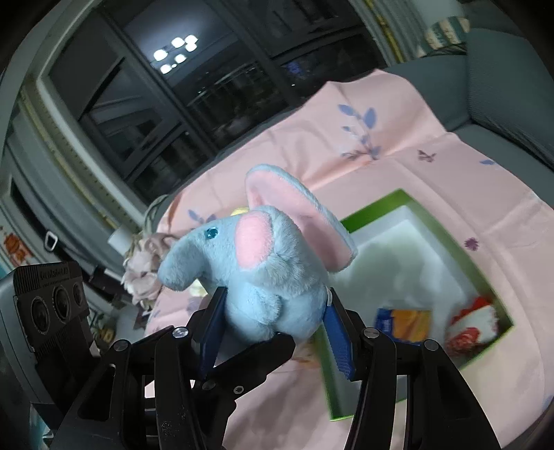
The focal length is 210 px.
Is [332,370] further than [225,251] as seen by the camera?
Yes

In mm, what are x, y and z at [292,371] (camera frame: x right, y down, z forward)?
(25, 195, 265)

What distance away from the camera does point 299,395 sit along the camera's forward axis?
0.23 meters

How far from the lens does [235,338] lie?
10.4 centimetres

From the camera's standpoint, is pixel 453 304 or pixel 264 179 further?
pixel 453 304

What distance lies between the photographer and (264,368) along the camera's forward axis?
9.0 cm

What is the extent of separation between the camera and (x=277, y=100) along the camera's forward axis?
1.05 meters

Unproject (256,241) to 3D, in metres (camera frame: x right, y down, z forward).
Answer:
(-0.009, 0.002, 0.097)

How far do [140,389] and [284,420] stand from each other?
254 millimetres

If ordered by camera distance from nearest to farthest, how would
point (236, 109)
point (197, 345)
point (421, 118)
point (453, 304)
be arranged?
point (197, 345) < point (453, 304) < point (421, 118) < point (236, 109)

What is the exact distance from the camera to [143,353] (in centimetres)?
6.6

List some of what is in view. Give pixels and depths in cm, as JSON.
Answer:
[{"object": "box", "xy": [377, 204], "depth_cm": 30.5}]

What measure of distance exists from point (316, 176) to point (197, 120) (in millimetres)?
921

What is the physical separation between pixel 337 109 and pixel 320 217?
1.685ft

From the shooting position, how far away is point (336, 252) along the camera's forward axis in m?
0.12

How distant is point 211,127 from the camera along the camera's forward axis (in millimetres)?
1119

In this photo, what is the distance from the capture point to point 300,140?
1.820 ft

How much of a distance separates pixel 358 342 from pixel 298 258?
4.6cm
